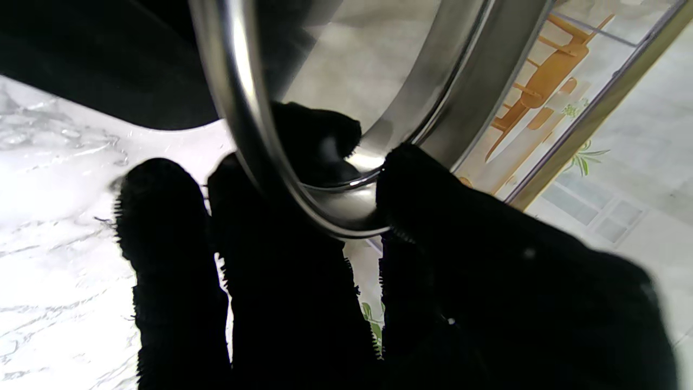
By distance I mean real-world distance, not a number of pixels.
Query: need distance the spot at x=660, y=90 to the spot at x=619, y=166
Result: About 7.2 inches, straight-line.
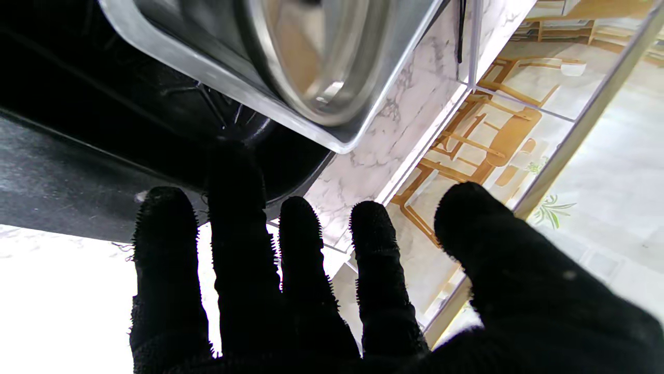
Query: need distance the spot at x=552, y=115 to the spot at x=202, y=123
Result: About 32.3 inches, straight-line.
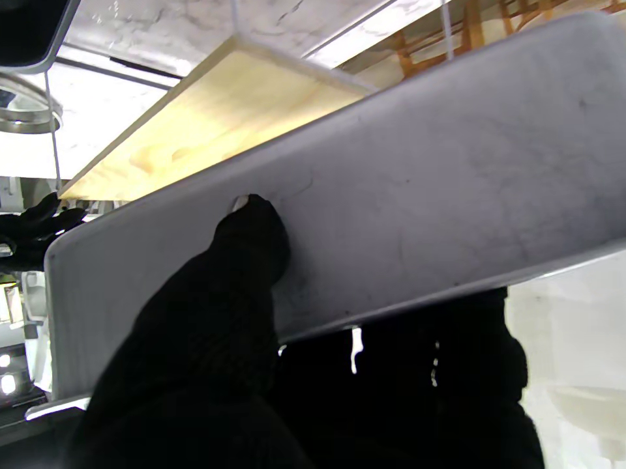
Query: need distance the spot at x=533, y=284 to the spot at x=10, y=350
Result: About 285.8 inches, straight-line.
